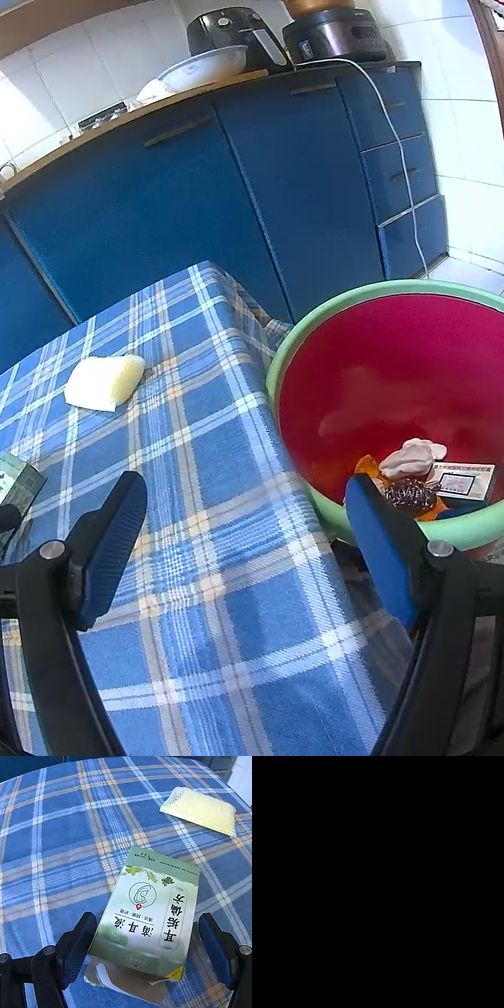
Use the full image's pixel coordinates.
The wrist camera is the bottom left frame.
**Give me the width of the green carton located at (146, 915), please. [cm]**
5.6

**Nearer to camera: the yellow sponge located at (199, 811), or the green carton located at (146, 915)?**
green carton

